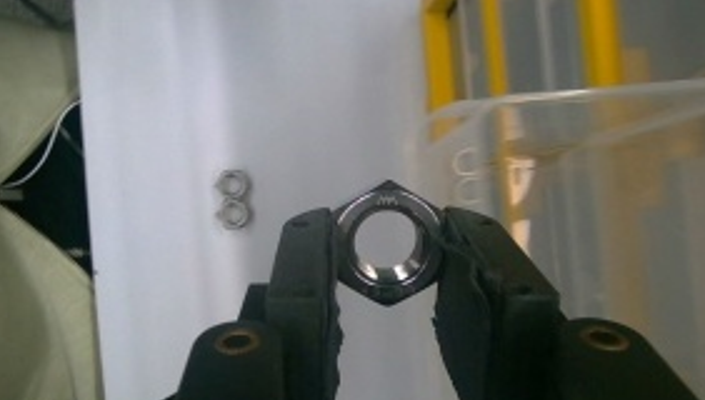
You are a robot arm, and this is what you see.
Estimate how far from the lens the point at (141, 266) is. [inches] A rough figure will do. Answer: About 15 inches.
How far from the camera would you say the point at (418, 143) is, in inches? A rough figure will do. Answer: About 16 inches.
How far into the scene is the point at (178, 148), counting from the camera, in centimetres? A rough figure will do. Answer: About 39 centimetres.
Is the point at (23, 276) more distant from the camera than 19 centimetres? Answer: Yep.
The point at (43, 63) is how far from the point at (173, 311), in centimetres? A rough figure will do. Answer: About 24 centimetres.
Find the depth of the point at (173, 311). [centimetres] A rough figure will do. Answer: About 39 centimetres.
